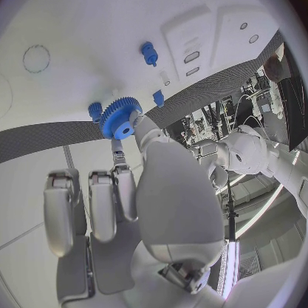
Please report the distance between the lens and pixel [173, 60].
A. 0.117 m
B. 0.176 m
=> A
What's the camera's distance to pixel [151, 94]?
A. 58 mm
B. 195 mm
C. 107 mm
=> B
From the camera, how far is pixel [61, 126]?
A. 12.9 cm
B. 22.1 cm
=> A
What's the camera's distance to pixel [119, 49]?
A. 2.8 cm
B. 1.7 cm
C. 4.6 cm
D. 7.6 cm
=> D
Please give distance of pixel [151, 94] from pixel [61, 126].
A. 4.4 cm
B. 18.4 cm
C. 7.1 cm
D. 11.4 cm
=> B
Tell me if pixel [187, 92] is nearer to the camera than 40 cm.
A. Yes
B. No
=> A
